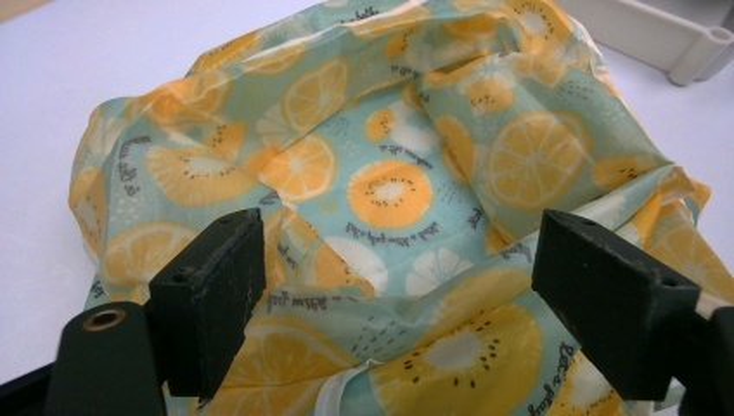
point <637, 97> rearward offset from point <148, 156> ... 12 cm.
camera range to point <412, 139> ... 23 cm.
nearer the camera, point <518, 250> or point <224, 61> ... Point <518, 250>.
lens-to-point <665, 215> distance ... 16 cm.
point <463, 354> depth (from camera) ... 10 cm.
estimated 3D distance, point <637, 97> to point <665, 215> ... 14 cm.
3D distance between point <463, 354> and point <412, 139> ... 15 cm.
